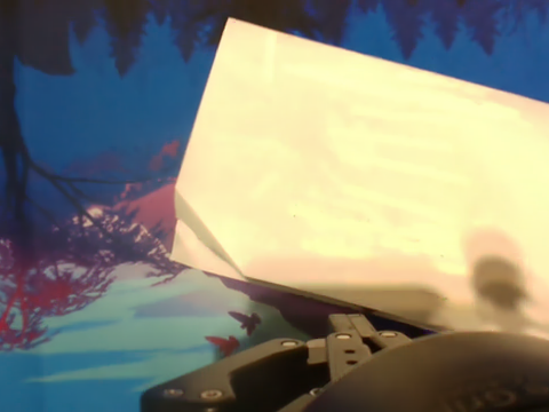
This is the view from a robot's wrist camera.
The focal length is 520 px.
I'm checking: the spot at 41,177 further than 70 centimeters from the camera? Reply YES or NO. NO
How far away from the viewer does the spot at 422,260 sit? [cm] 26.6
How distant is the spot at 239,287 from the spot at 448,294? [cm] 12.0
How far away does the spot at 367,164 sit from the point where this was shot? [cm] 28.3
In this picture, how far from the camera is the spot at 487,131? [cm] 30.0
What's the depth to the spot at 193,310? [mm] 312
